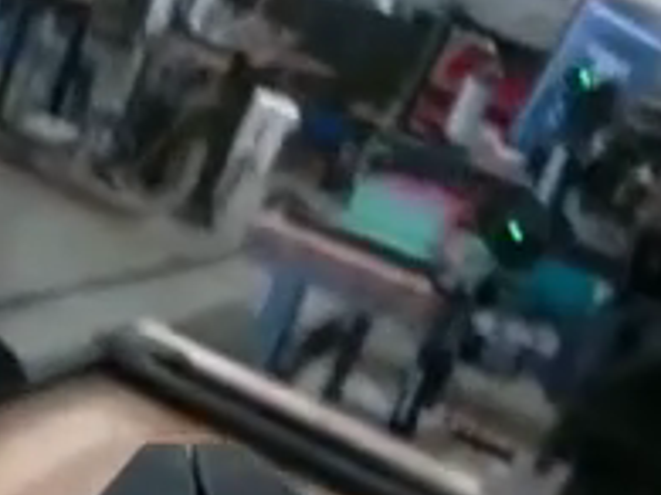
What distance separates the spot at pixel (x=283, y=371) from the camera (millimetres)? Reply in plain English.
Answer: The spot at pixel (x=283, y=371) sits 2051 mm from the camera.
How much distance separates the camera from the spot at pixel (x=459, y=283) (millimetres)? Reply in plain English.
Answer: The spot at pixel (x=459, y=283) appears at a camera distance of 1896 mm.
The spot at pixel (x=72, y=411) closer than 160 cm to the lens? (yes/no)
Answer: yes
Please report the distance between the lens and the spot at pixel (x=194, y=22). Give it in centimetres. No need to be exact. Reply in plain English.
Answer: The camera sees the spot at pixel (x=194, y=22) at a depth of 511 cm.
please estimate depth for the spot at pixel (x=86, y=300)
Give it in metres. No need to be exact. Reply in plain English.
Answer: The camera sees the spot at pixel (x=86, y=300) at a depth of 3.94 m.
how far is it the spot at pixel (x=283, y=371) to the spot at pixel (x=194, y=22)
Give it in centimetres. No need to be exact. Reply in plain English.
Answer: The spot at pixel (x=194, y=22) lies at a distance from the spot at pixel (x=283, y=371) of about 336 cm.
